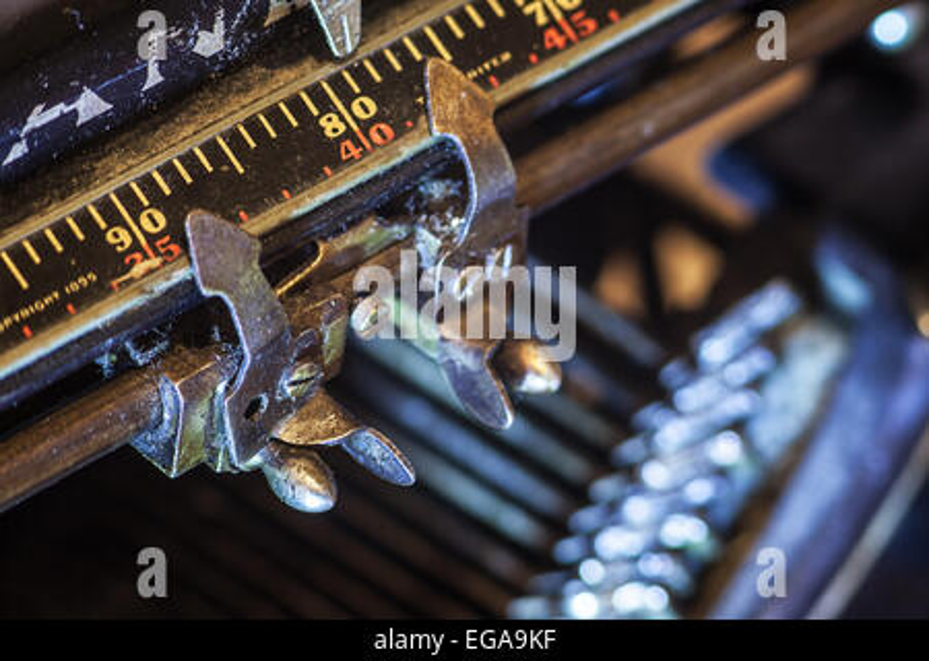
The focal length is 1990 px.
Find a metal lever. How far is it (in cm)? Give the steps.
Pixel: (477, 246)
Opposite edges: (457, 69), (502, 428)
Size in the image = √((502 - 457)² + (428 - 69)²) = 362 px
Actual size ≈ 3.8 cm
Distance from the camera = focal length × actual size / size in the image = 1990 × 3.8 / 362 = 20.9 cm
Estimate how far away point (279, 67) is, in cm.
20.7
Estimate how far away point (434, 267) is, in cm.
20.9
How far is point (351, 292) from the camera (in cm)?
20.4
